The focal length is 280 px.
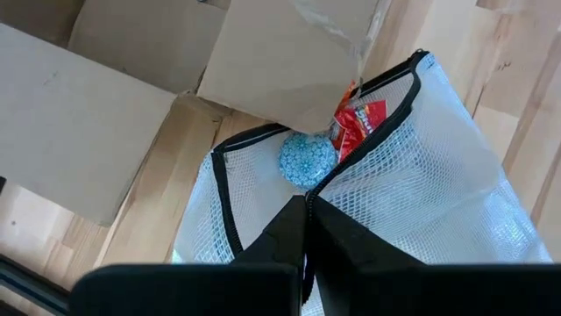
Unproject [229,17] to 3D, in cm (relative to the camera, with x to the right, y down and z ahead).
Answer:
(-4.5, -12.1, 23.9)

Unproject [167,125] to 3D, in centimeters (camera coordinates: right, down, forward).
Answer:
(-14.8, -4.6, 36.5)

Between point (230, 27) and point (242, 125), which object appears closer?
point (230, 27)

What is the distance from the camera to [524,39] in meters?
0.31

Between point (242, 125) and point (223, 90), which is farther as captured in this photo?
point (242, 125)

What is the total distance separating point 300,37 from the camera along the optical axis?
236mm

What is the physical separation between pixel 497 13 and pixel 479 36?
0.03 m

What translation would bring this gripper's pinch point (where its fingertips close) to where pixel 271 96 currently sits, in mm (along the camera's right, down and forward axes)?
(-20, -72, 128)

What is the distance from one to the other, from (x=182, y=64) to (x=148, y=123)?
15.2 centimetres

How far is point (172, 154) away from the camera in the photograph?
1.189ft

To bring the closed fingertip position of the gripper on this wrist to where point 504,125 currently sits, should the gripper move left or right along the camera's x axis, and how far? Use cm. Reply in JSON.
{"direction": "right", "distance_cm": 23.5}

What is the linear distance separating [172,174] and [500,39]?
417 mm

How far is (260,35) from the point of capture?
23.7 cm

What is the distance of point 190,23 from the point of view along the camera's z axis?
14.47 inches

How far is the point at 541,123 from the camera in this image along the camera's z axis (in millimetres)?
305

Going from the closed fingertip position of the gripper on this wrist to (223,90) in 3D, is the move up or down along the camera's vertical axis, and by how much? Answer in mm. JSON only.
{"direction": "up", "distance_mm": 77}

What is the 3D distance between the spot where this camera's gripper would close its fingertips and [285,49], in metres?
0.17

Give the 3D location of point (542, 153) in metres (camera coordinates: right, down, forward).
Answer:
(0.280, -0.008, 0.303)

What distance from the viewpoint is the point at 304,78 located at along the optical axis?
0.24 m

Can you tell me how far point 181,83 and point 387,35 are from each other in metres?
0.26

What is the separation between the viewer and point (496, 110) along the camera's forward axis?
1.024ft

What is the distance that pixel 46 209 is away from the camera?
0.38 m

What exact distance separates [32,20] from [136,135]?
0.870 ft

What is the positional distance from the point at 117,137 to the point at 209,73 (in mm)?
99

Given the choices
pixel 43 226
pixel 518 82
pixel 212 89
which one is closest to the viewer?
pixel 212 89

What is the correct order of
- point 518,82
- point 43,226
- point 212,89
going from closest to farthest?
1. point 212,89
2. point 518,82
3. point 43,226

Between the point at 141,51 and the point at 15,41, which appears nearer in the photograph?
the point at 15,41
